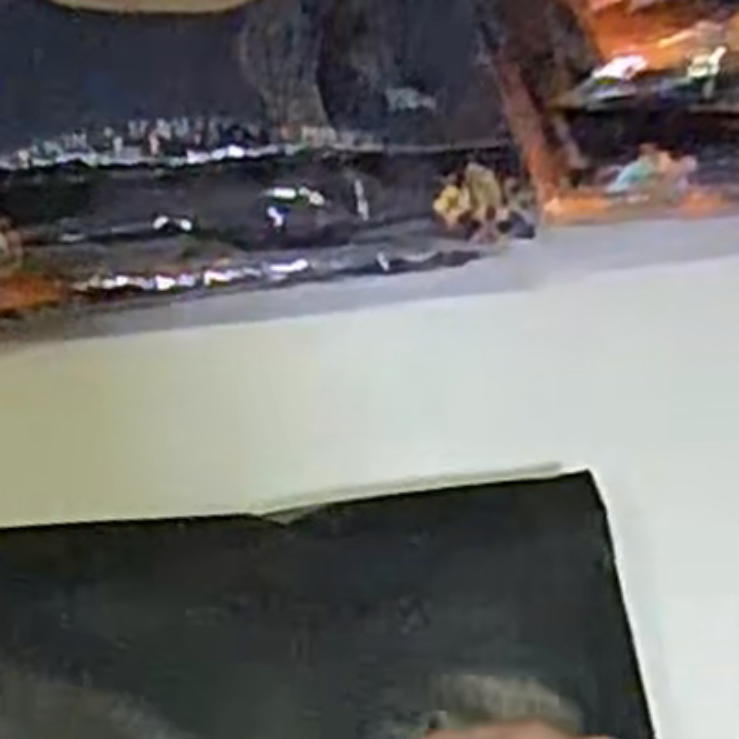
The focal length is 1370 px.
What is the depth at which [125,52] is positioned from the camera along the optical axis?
550mm

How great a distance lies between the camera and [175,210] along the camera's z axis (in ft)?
1.753

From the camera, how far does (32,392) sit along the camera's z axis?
1.904 ft

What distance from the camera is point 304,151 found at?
1.783 feet

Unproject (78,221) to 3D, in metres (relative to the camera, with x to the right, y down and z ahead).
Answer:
(-0.112, -0.056, 0.528)

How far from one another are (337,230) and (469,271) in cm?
6.8

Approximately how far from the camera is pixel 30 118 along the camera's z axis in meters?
0.522

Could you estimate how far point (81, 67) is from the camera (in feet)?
1.779

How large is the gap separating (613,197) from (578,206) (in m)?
0.015

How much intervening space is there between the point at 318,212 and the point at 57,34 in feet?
0.409

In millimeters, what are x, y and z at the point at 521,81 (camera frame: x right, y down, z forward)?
(60, -115, 594)

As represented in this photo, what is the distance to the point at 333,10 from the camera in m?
0.589

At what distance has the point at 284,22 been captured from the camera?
577mm

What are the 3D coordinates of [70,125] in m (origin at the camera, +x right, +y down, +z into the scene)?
(-0.112, -0.090, 0.521)

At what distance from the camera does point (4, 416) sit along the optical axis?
578 millimetres
